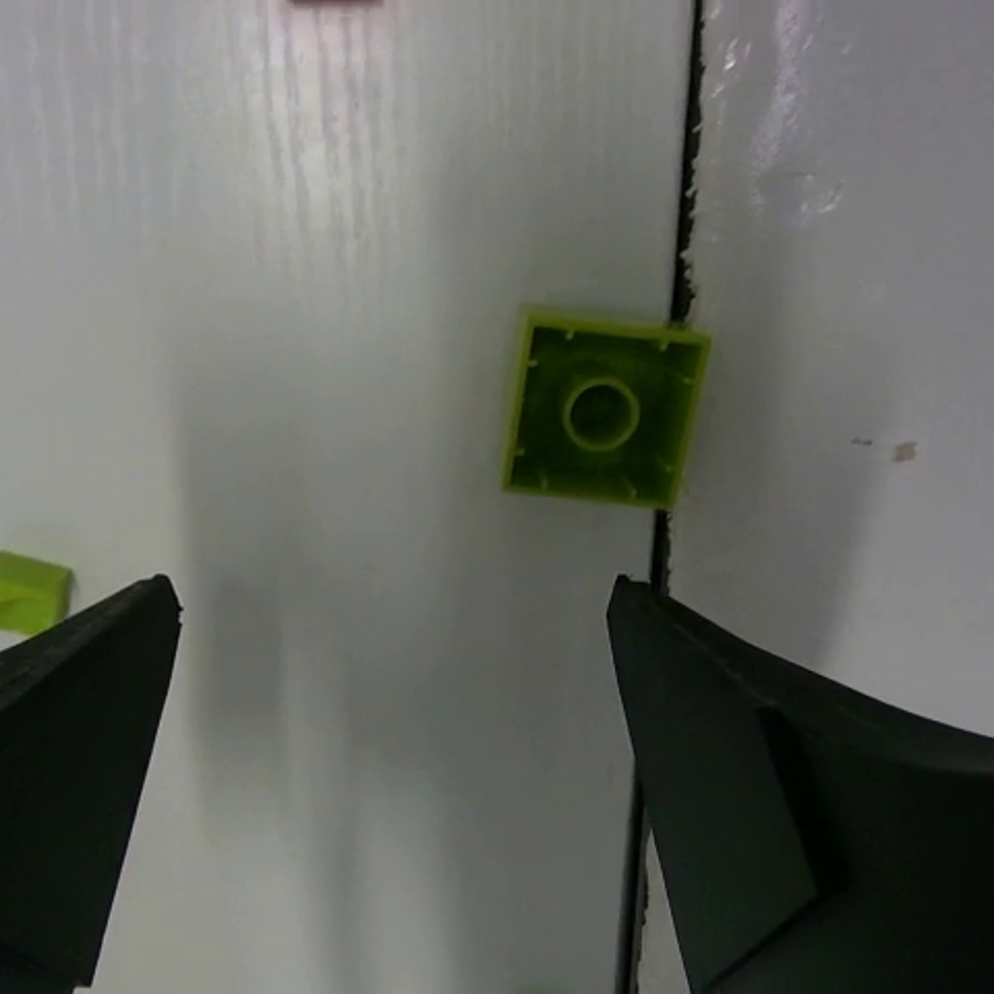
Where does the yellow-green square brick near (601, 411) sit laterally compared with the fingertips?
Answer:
0.039 m to the right
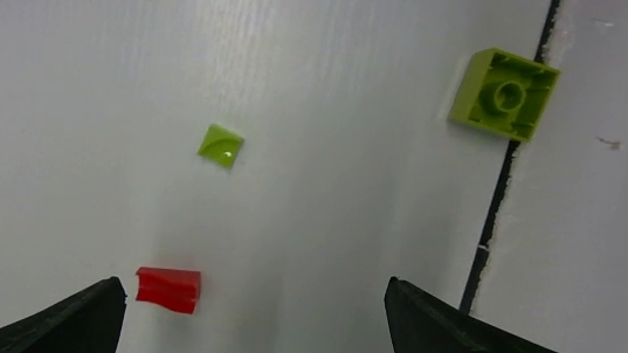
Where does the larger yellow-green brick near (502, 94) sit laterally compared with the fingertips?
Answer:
0.109 m to the right
